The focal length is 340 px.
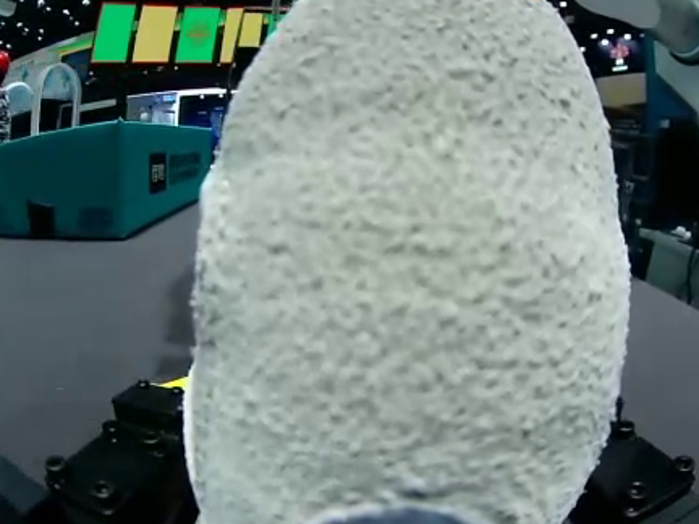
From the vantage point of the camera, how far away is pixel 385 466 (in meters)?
0.04

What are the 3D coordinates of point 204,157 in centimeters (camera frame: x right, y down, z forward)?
(-29.1, -20.2, 61.6)

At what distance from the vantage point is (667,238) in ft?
2.48

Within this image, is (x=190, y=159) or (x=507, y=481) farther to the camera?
(x=190, y=159)

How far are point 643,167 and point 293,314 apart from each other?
2.50m

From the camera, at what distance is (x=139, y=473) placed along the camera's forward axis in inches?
1.89

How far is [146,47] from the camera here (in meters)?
3.79

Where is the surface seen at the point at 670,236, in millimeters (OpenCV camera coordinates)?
(1065, -70, 765)

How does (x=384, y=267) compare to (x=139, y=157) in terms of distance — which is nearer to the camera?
(x=384, y=267)

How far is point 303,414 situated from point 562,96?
0.215 feet

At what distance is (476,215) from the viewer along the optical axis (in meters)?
0.04

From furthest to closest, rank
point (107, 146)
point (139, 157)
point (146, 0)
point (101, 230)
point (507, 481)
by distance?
point (146, 0) > point (139, 157) > point (101, 230) > point (107, 146) > point (507, 481)

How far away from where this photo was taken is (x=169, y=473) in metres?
0.05

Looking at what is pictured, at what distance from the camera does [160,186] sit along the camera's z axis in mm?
437

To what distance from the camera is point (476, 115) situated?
45mm

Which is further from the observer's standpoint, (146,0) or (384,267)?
(146,0)

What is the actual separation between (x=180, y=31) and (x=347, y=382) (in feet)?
18.99

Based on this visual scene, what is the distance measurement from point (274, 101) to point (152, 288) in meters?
0.24

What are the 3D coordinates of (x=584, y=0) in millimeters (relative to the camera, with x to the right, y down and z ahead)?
(312, -357, 278)

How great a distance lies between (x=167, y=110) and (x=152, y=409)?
5.46 metres

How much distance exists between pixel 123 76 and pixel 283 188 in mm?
5902

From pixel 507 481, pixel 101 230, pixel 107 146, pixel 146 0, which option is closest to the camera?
pixel 507 481

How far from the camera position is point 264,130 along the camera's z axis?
2.00 inches
